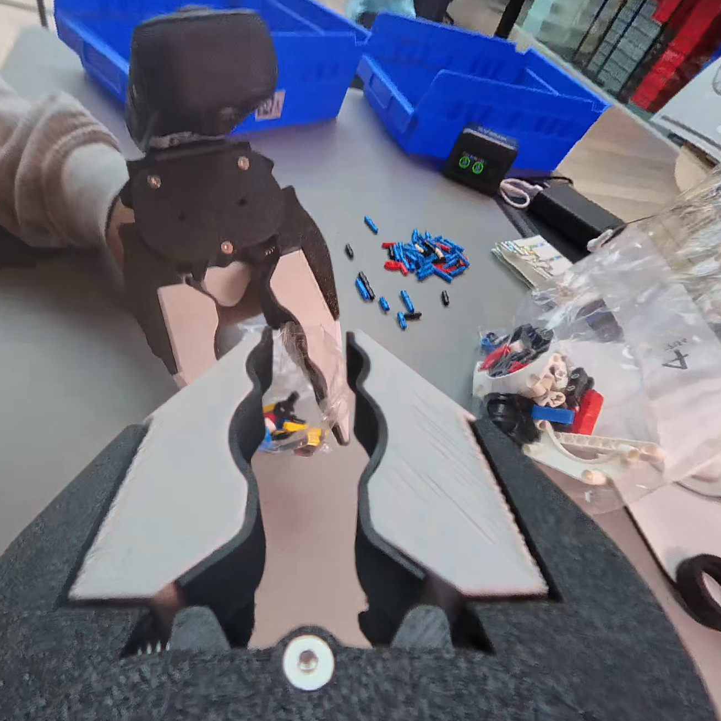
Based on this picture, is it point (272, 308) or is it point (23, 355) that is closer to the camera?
point (272, 308)

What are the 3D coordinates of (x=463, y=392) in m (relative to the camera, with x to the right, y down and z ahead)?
(0.076, 0.026, 0.356)

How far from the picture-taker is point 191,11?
0.130 metres

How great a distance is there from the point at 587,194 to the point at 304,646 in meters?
3.147

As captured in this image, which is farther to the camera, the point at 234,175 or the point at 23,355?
the point at 23,355

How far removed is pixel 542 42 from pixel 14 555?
21.799ft

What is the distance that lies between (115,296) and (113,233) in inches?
2.91

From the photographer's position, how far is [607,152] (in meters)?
3.444

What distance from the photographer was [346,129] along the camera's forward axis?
61.9 centimetres

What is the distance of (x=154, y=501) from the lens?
7.2 cm

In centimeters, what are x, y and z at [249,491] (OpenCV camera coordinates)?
(-2.0, 2.3, 7.6)

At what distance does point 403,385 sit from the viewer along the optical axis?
10.8 centimetres

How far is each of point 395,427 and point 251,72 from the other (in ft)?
0.407

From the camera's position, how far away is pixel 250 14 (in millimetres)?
138

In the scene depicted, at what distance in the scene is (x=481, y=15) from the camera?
186.90 inches

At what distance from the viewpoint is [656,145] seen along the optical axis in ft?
12.885

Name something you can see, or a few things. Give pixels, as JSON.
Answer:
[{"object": "small clear bag", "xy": [299, 397]}]

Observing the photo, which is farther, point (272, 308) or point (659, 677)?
point (272, 308)
